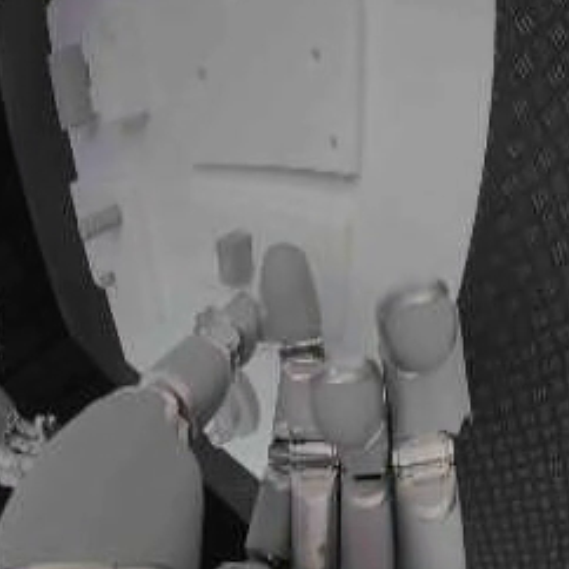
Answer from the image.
Q: Compare the depth of pixel (x=99, y=151) and pixel (x=59, y=243); which is closer to the camera?
A: pixel (x=99, y=151)
Q: What is the depth value of pixel (x=158, y=236)? In centimetres, please. No need to be exact. Digits only.
A: 24
Q: What is the true 3D distance from pixel (x=59, y=243) to pixel (x=158, y=236)? In centimetres, please. No need to be exact. Digits only.
A: 35
Q: Please tell me the depth of pixel (x=476, y=125) as seen from the camera. In centimetres, please. No need to be exact. Digits only.
A: 11
Q: I'm wondering how far pixel (x=476, y=125) is from pixel (x=191, y=229). In centimetres, please. No need to be exact. Digits only.
A: 17
Q: Pixel (x=426, y=189) is it farther from camera than pixel (x=191, y=229)? True or false?
A: False.
Q: Can you measure pixel (x=426, y=189) to pixel (x=106, y=327)? In centimetres, please. No need to be exact. Digits only.
A: 46
